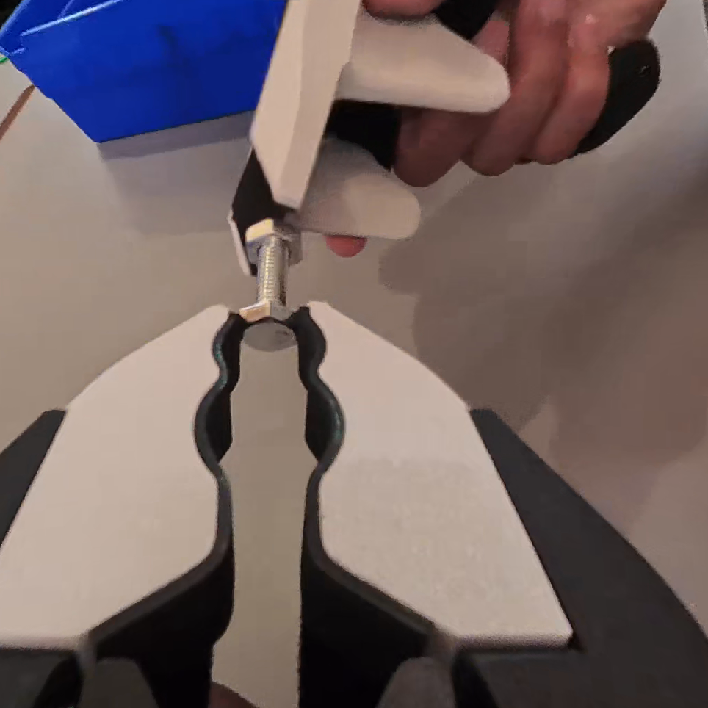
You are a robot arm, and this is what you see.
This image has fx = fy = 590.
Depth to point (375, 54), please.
14.3 cm
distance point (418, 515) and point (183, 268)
30.9 cm
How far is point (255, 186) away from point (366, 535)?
11.4 cm
